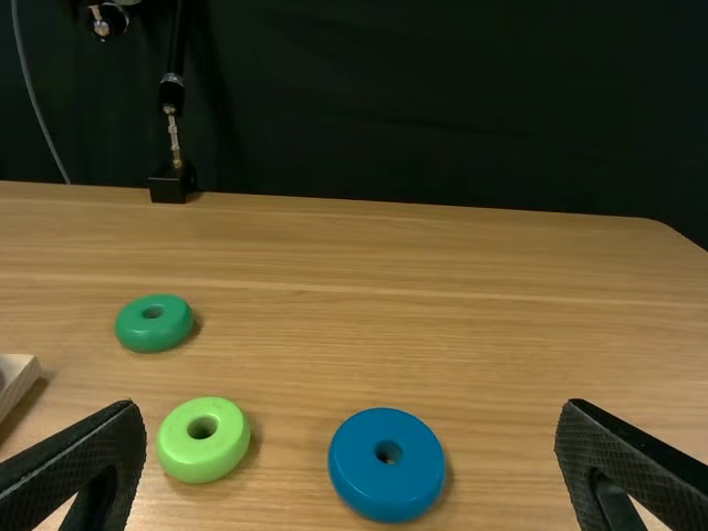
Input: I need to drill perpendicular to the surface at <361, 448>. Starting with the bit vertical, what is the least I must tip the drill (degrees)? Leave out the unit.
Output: 0
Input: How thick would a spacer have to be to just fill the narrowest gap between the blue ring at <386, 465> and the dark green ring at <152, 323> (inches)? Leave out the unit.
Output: 6.0
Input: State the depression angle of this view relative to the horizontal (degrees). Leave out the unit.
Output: 31
